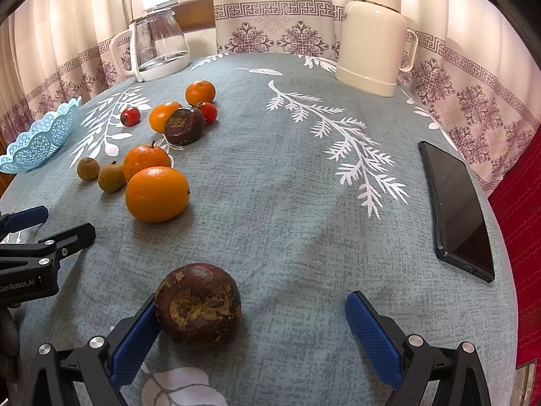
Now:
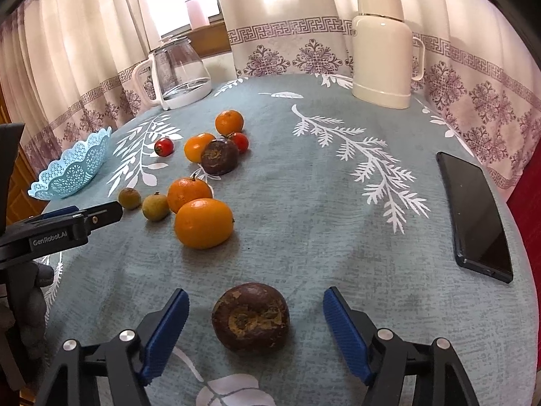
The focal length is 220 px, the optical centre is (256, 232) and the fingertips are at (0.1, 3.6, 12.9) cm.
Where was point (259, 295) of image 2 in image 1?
[203, 278]
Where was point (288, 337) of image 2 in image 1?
[240, 328]
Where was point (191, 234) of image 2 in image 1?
[142, 205]
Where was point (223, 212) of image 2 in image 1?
[179, 182]
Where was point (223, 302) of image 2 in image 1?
[166, 285]
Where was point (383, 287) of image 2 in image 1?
[354, 277]
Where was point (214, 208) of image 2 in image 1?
[169, 177]
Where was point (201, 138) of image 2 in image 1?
[167, 107]
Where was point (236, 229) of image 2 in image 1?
[192, 201]
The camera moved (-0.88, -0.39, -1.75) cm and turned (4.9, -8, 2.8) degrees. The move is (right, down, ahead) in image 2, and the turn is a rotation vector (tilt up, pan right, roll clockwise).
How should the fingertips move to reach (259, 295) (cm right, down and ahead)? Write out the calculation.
Match in image 1: (203, 278)
Lens distortion: too large to triangulate
Estimated depth ≈ 10.8 cm
Right of the camera = (x − centre x) × depth / focal length = (259 − 256) × 10.8 / 220 = 0.1 cm
Down from the camera = (y − centre y) × depth / focal length = (295 − 232) × 10.8 / 220 = 3.1 cm
Offset = (right, down, depth) − fingertips = (0.1, 3.1, 10.8) − (0.1, 3.6, 12.9) = (0.0, -0.5, -2.1) cm
If I closed now, would that point be between the fingertips? yes
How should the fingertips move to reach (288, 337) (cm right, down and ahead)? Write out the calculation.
Match in image 1: (240, 328)
Lens distortion: too large to triangulate
Estimated depth ≈ 11.4 cm
Right of the camera ≈ 1.8 cm
Down from the camera ≈ 5.9 cm
Offset = (right, down, depth) − fingertips = (1.8, 5.9, 11.4) − (0.1, 3.6, 12.9) = (1.7, 2.3, -1.5) cm
If I closed now, would that point be between the fingertips? no
